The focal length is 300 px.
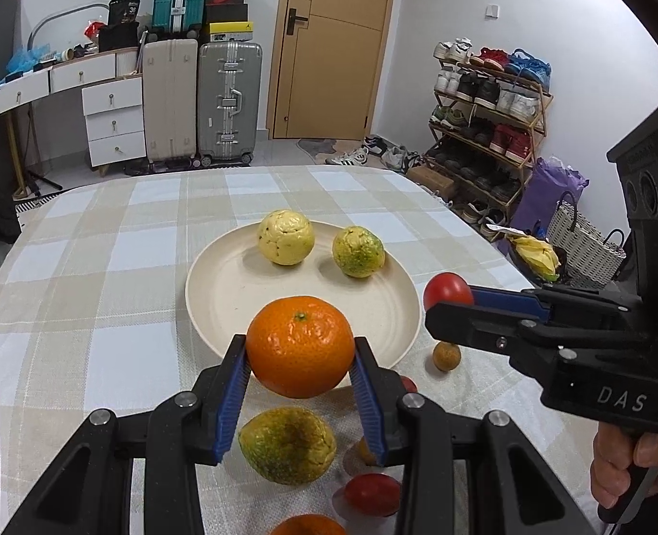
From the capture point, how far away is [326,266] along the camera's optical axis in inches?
11.65

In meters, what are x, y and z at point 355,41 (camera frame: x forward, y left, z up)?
(1.812, -0.258, 1.770)

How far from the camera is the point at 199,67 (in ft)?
3.801

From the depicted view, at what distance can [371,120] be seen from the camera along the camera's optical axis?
2.371 metres

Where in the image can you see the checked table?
(67, 273)

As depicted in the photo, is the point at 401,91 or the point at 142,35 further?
the point at 401,91

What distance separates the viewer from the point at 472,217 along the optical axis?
4.672 feet

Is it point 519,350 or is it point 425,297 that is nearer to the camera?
point 519,350

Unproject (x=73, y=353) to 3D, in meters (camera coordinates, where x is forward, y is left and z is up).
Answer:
(0.159, 0.199, -0.069)

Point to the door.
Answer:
(331, 52)

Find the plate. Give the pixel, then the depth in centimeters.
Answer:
[211, 297], 23.2 centimeters

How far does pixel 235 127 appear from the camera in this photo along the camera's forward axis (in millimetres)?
1447

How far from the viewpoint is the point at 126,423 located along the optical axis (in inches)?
2.45

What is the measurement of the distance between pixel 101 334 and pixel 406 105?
2.412 m

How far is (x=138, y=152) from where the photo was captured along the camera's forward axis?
129.6cm

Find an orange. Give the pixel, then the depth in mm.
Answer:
(300, 346), 95 mm

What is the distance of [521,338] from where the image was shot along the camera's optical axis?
3.76 inches

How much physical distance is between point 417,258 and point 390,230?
6.1 cm

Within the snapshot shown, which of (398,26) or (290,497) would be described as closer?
(290,497)

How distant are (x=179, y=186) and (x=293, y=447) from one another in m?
0.399

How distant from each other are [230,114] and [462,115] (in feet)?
4.323
